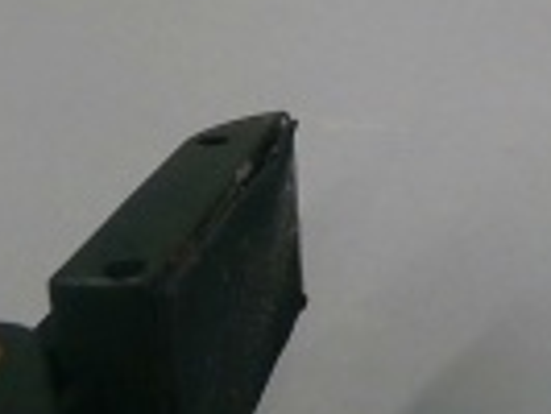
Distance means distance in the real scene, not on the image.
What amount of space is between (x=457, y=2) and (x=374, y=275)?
0.200 ft

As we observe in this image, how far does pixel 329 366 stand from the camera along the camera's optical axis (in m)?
0.130

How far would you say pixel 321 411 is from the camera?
0.126 m

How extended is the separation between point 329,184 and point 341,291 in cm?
2.0

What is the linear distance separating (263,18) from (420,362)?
7.7 cm

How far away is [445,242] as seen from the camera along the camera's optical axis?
0.451 feet

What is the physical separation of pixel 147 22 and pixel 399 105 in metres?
0.053

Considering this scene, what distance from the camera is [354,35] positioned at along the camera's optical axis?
0.167 m

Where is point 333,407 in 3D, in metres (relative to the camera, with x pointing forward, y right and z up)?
(0.126, 0.008, -0.027)

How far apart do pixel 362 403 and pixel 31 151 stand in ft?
0.242

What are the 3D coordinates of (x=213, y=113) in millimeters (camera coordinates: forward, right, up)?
(162, -10, 16)

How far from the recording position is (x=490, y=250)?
13.5 centimetres

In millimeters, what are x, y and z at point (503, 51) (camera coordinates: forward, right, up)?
(158, 41, 28)

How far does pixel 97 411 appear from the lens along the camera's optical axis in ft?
0.241

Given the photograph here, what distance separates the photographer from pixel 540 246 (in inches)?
5.26

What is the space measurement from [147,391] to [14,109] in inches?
4.28

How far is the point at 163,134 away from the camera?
0.161 meters

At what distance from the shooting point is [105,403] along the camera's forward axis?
7.3cm

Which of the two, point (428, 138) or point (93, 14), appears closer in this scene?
point (428, 138)
